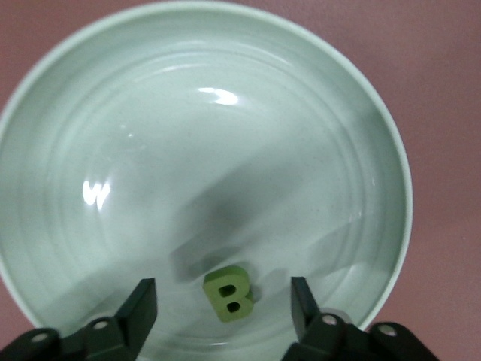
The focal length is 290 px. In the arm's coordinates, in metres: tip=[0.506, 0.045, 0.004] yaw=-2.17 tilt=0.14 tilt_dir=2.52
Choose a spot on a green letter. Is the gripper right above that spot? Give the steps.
Green letter: at (226, 285)
Going straight down, the gripper lands at: (222, 287)
Offset right in the picture ≈ 0.002 m
Offset up in the picture ≈ 0.003 m
Picture right, in the arm's axes = (cos(yaw), sin(yaw)) = (cos(-2.17), sin(-2.17)) = (-0.564, -0.826)
Picture up, in the arm's axes = (-sin(yaw), cos(yaw)) = (0.826, -0.564)
Move = offset right × picture right + offset up × picture up = 0.002 × (-0.564, -0.826) + 0.003 × (0.826, -0.564) = (0.001, -0.003) m
Target = tip + move = (0.506, 0.045) + (0.001, -0.003) = (0.507, 0.042) m
Length of the move = √(0.001² + (-0.003)²) = 0.003 m
Lined up (within 0.02 m)? 0.003 < 0.02, so yes
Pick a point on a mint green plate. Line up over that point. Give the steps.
Mint green plate: at (189, 139)
Going straight down, the gripper lands at: (222, 287)
Offset right in the picture ≈ -0.015 m
Offset up in the picture ≈ 0.083 m
Picture right, in the arm's axes = (cos(yaw), sin(yaw)) = (cos(-2.17), sin(-2.17)) = (-0.564, -0.826)
Picture up, in the arm's axes = (-sin(yaw), cos(yaw)) = (0.826, -0.564)
Move = offset right × picture right + offset up × picture up = -0.015 × (-0.564, -0.826) + 0.083 × (0.826, -0.564) = (0.077, -0.034) m
Target = tip + move = (0.506, 0.045) + (0.077, -0.034) = (0.583, 0.011) m
Length of the move = √(0.077² + (-0.034)²) = 0.084 m
Lined up before moving (within 0.02 m)? 0.084 ≥ 0.02, so no
